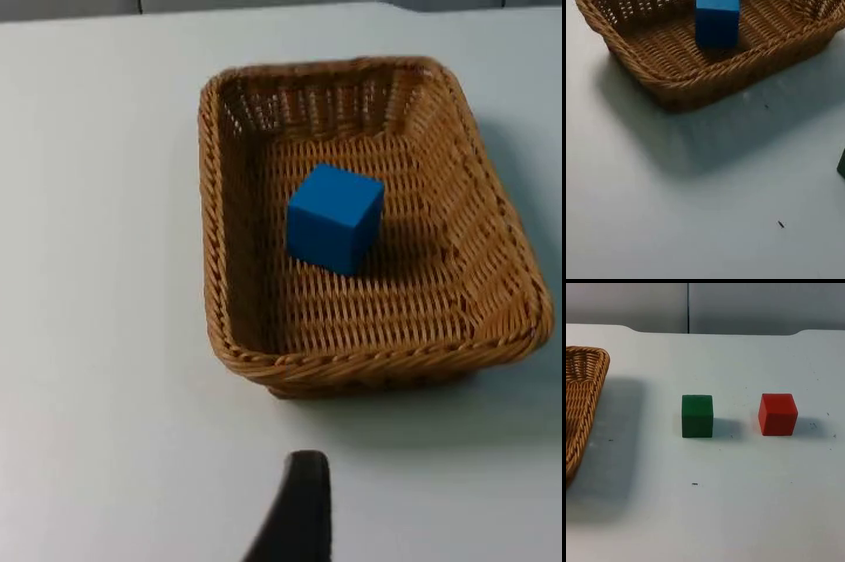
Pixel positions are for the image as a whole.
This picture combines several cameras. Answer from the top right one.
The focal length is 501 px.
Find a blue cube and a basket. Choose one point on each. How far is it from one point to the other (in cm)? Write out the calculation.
Blue cube: pixel (716, 12), depth: about 57.1 cm
Basket: pixel (765, 47), depth: about 53.5 cm
Difference across the image: about 7.3 cm
Depth difference = 57.1 - 53.5 = 3.6 cm
Straight-line distance = sqrt(difference across the image^2 + depth difference^2) = sqrt(7.3^2 + 3.6^2) = 8.1 cm
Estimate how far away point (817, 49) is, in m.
0.630
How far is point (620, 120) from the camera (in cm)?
54.2
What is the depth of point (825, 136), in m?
0.565
